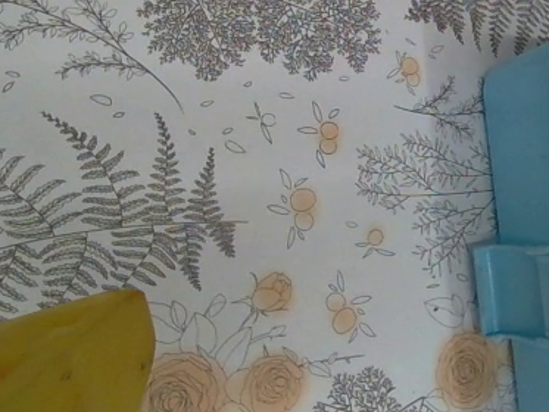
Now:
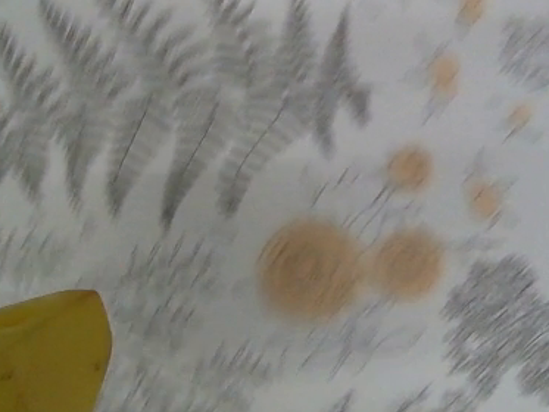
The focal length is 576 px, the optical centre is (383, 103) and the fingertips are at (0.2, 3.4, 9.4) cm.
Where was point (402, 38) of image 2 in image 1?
[265, 173]
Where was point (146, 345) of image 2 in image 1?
out of view
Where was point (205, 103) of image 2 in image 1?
[76, 244]
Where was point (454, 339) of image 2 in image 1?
out of view
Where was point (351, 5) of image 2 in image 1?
[217, 145]
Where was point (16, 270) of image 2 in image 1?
out of view
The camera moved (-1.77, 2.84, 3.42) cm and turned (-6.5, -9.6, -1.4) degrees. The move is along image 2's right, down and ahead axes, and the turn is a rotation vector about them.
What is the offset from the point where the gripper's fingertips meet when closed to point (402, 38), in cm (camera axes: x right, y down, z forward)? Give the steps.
Match in image 1: (265, 173)
Lens distortion: small
Without the rotation = (265, 173) rotated by (6.5, 9.6, 1.4) degrees = (363, 105)
Disparity in y = 105 - 38 = 67 px
Pixels from centre = 105 - 103 = 2 px
Depth = (focal length * move down - pixels from centre * move ahead) / disparity = (576 * 2.84 - 2 * 3.42) / 67 = (1635.84 - 6.84) / 67 = 1629 / 67 = 24.3 cm
Right of the camera = (x - centre x) * depth / focal length = (402 - 383) * 24.3 / 576 = 0.8 cm
Down from the camera = (y - centre y) * depth / focal length = (38 - 103) * 24.3 / 576 = -2.7 cm
Offset = (right, down, depth) - fingertips = (0.8, -2.7, 24.3) - (0.2, 3.4, 9.4) = (0.6, -6.1, 14.9) cm
Between the fingers? no
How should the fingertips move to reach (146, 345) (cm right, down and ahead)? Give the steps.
Match in image 1: out of view, so can't triangulate
Depth by eye ≈ 20.4 cm
Right of the camera = (x - centre x) * depth / focal length = (146 - 383) * 20.4 / 576 = -8.4 cm
Down from the camera = (y - centre y) * depth / focal length = (345 - 103) * 20.4 / 576 = 8.6 cm
Offset = (right, down, depth) - fingertips = (-8.4, 8.6, 20.4) - (0.2, 3.4, 9.4) = (-8.6, 5.2, 11.0) cm
Between the fingers? no
